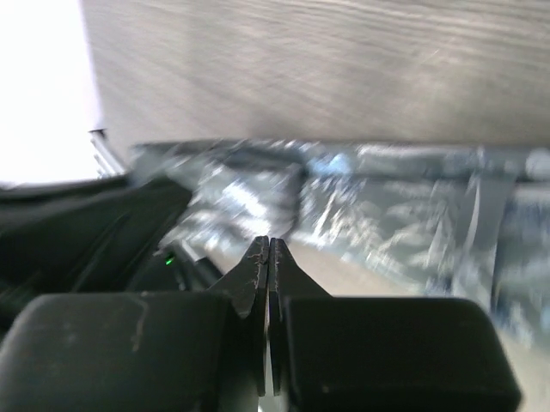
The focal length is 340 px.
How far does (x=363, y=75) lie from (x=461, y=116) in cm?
4.2

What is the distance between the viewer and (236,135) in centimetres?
21.9

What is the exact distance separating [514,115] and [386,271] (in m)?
0.072

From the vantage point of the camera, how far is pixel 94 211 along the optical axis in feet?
0.505

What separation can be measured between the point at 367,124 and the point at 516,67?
5.5 centimetres

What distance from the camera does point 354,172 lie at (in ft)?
0.482

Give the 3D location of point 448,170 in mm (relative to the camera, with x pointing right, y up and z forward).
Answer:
(59, 12, 115)

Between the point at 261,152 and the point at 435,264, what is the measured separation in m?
0.098

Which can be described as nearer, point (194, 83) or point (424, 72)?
point (424, 72)

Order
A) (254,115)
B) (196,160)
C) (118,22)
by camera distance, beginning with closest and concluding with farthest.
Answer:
(196,160) < (254,115) < (118,22)

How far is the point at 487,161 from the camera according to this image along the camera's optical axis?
105 mm

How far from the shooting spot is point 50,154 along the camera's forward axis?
1.715 ft

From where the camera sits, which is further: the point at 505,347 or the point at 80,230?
the point at 80,230

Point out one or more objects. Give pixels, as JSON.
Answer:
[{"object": "tie", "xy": [395, 190]}]

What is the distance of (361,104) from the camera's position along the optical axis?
0.140 meters

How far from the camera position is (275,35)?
0.540 ft

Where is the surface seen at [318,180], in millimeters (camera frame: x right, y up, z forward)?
(20, 12, 161)

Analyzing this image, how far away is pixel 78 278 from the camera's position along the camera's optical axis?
0.157 m
